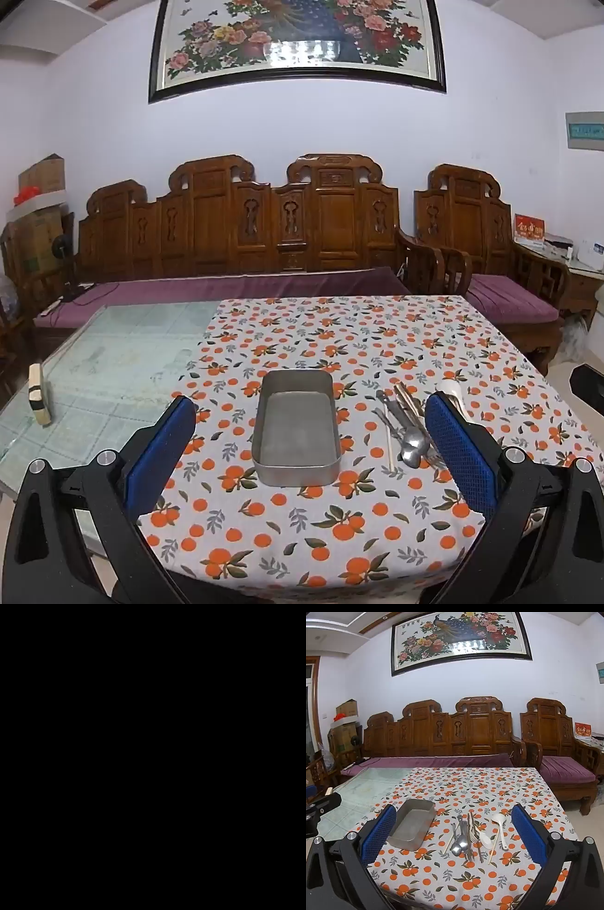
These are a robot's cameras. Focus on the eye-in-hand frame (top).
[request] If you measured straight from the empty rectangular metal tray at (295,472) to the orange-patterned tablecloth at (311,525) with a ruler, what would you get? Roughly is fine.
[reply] I get 8 centimeters.
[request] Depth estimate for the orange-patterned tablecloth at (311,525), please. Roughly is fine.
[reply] The depth is 28 centimeters.
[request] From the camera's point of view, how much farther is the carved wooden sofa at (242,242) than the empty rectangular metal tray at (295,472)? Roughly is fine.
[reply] Looks like 122 centimeters.
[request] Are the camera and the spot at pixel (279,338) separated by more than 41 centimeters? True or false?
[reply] true
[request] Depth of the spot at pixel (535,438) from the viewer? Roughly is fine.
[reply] The depth is 34 centimeters.
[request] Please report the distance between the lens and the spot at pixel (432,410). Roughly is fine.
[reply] Close to 10 centimeters.
